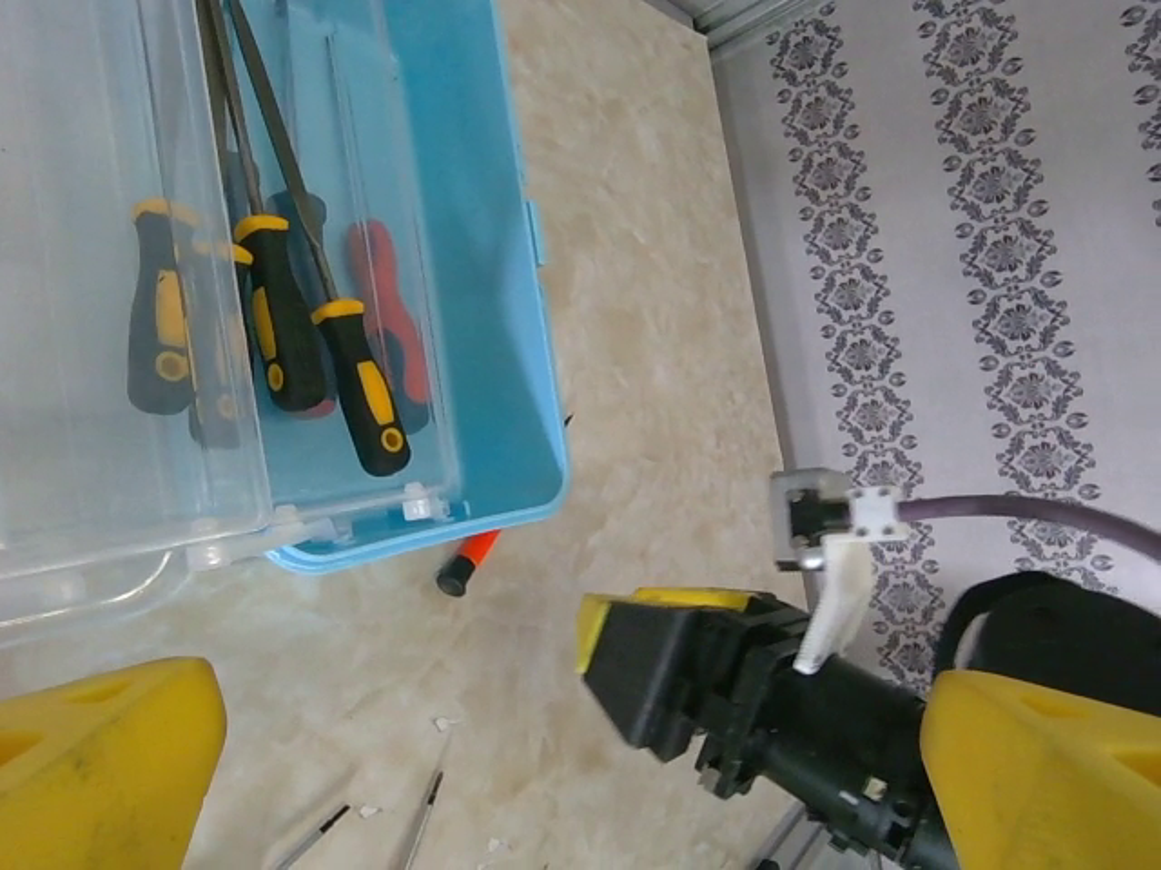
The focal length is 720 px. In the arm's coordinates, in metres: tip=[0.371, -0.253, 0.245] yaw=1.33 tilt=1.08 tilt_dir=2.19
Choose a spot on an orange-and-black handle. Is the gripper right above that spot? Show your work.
Orange-and-black handle: at (280, 312)
Going straight down, the gripper lands at: (44, 659)
Offset right in the picture ≈ 0.020 m
Offset up in the picture ≈ 0.104 m
Picture right, in the arm's axes = (cos(yaw), sin(yaw)) = (cos(1.33), sin(1.33)) = (0.238, 0.971)
Picture up, in the arm's axes = (-sin(yaw), cos(yaw)) = (-0.971, 0.238)
Move = offset right × picture right + offset up × picture up = 0.020 × (0.238, 0.971) + 0.104 × (-0.971, 0.238) = (-0.096, 0.044) m
Target = tip + move = (0.371, -0.253) + (-0.096, 0.044) = (0.275, -0.209) m
Length of the move = √((-0.096)² + 0.044²) = 0.106 m
Lined up (within 0.02 m)? 0.106 ≥ 0.02, so no
